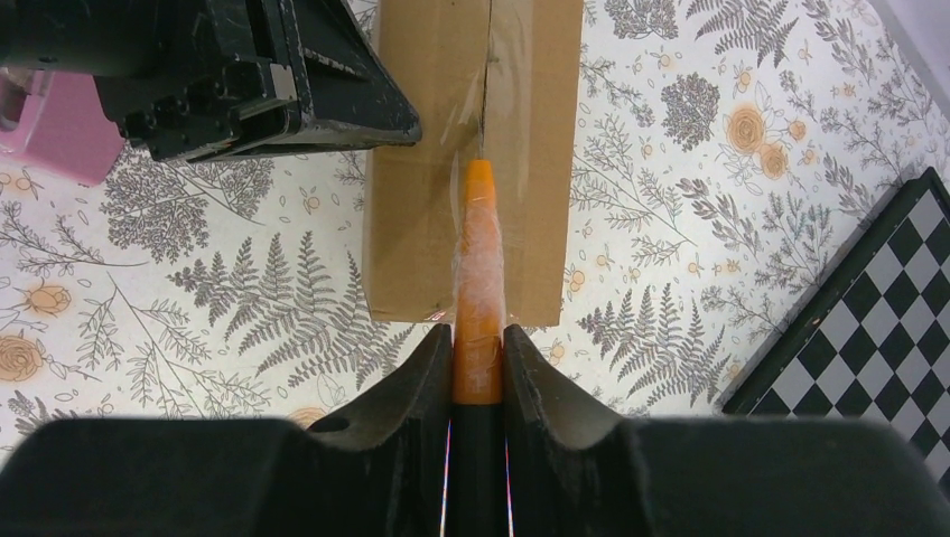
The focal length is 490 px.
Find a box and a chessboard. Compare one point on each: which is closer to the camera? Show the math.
Box: pixel (509, 39), depth ≈ 22.5 cm
Chessboard: pixel (856, 363), depth ≈ 45.0 cm
Depths: 22.5 < 45.0
Closer: box
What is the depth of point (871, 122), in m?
0.46
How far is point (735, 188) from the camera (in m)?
0.42
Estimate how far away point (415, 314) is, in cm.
22.5
